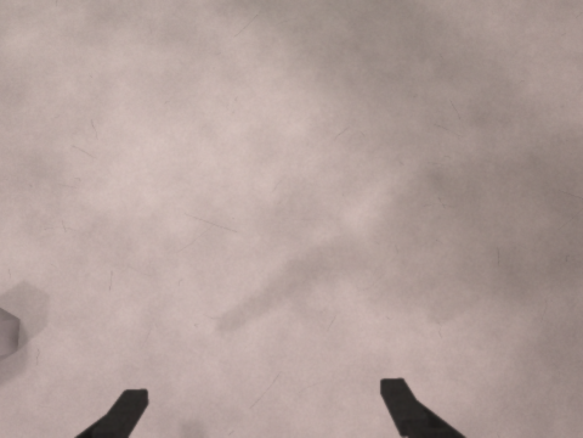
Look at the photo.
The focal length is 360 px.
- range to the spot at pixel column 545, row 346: 177 mm
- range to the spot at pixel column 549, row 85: 201 mm
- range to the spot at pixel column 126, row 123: 192 mm
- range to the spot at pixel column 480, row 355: 175 mm
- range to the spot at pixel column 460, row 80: 200 mm
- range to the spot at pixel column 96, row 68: 197 mm
